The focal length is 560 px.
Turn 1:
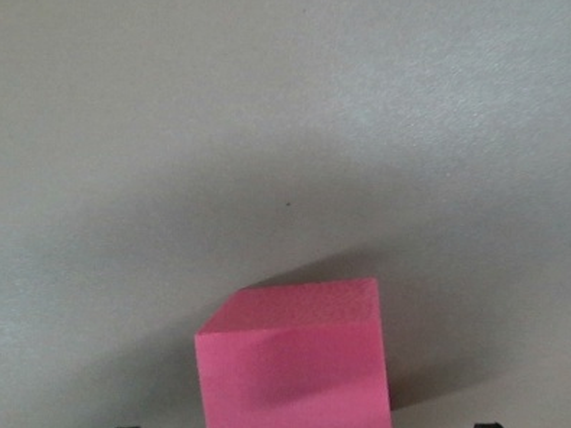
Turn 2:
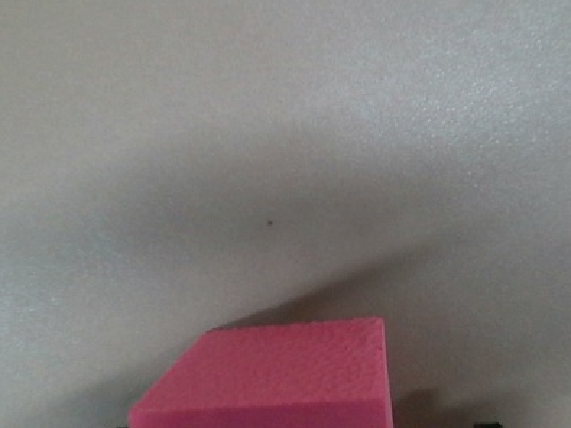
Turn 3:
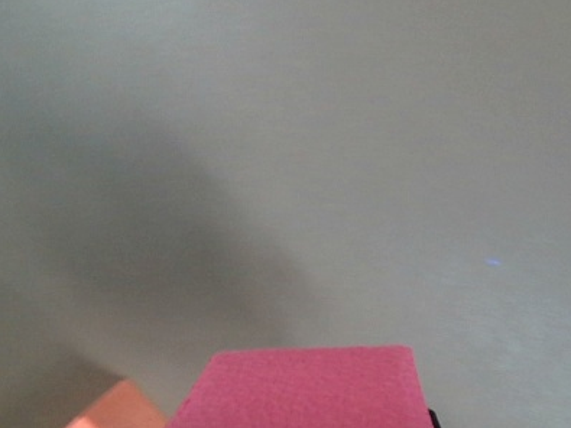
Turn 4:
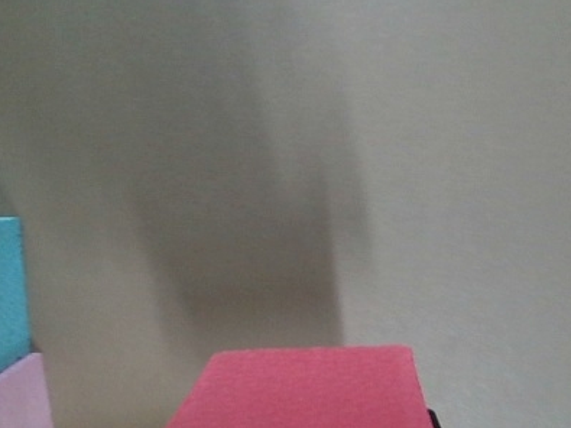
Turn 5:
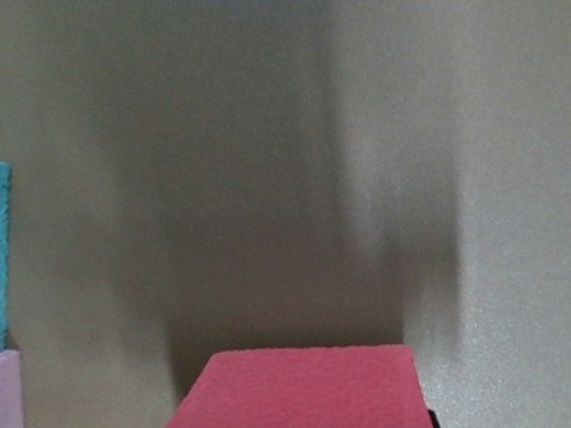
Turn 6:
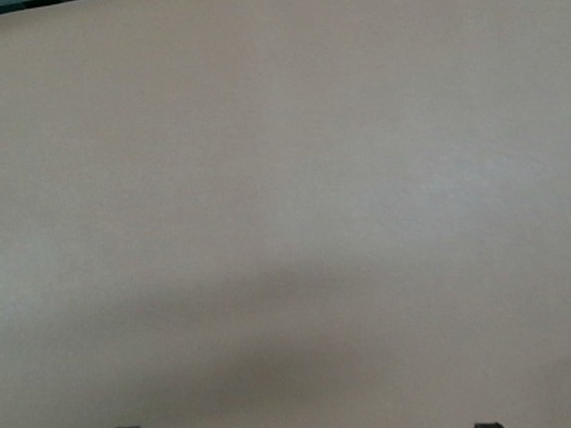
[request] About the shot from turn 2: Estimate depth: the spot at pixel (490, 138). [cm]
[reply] 16.7
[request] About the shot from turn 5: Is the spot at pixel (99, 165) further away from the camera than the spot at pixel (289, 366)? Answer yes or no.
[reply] yes
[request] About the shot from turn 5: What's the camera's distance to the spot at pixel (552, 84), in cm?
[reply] 16.2
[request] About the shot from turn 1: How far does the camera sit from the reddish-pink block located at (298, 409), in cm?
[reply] 17.7
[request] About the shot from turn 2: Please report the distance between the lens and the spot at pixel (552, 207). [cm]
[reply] 16.5
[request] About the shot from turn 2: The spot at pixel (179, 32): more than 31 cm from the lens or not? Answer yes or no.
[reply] no
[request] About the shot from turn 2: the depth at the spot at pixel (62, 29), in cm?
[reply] 18.5
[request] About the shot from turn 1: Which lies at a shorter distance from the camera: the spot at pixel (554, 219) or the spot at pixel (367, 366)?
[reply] spot at pixel (367, 366)
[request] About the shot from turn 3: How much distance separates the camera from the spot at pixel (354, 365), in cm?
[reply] 15.2
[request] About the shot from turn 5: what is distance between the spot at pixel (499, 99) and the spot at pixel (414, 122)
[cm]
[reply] 2.7
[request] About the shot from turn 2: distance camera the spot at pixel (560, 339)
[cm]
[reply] 16.8
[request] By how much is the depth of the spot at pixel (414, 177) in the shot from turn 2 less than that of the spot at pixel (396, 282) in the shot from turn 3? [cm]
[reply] 13.7
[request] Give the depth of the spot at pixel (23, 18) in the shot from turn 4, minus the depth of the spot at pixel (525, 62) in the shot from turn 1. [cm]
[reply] 3.5
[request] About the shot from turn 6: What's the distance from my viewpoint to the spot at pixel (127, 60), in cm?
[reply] 55.0
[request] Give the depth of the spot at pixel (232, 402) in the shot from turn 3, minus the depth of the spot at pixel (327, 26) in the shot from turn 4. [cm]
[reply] -10.4
